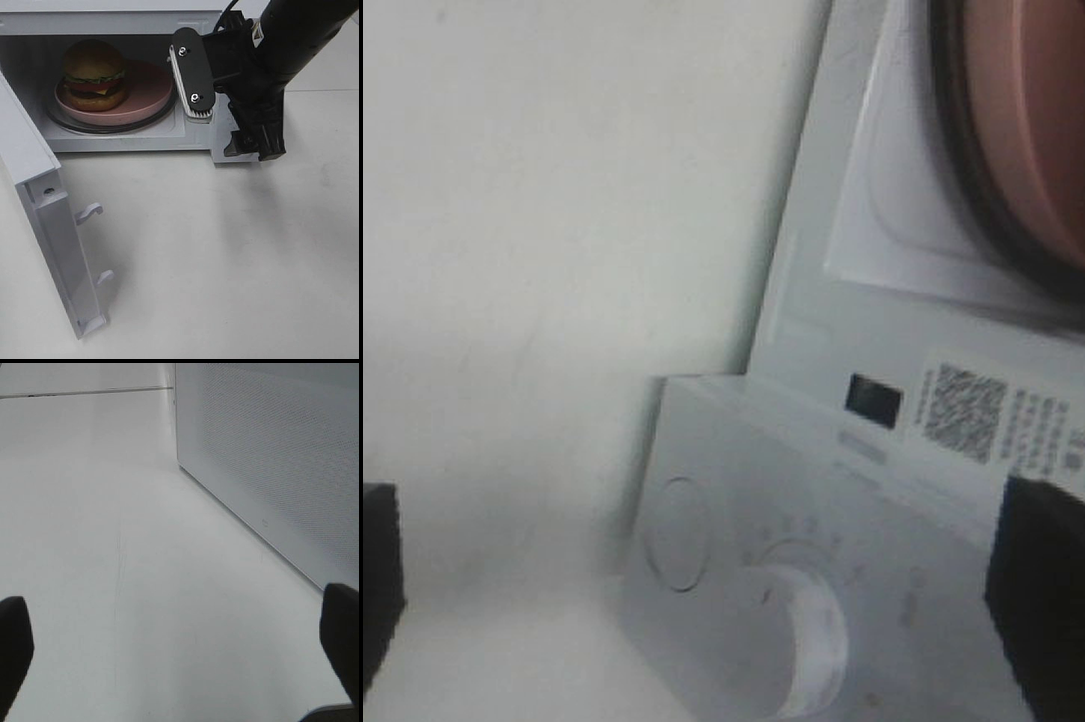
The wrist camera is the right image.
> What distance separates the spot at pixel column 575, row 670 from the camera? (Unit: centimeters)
32
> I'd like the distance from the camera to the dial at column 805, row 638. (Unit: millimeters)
209
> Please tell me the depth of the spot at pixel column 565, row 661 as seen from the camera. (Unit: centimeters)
32
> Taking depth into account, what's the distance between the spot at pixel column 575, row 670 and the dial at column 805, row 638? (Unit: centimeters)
14
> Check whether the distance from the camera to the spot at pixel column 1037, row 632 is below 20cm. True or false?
true
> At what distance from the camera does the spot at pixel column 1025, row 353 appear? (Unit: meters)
0.19
